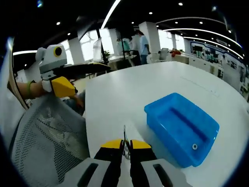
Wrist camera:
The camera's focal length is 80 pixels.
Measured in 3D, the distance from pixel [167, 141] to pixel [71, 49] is 4594 millimeters.
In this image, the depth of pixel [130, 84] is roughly 415 millimeters.
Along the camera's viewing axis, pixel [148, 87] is 369 millimeters out.
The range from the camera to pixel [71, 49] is 2860 millimeters.
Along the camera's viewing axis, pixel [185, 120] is 176 millimeters out.
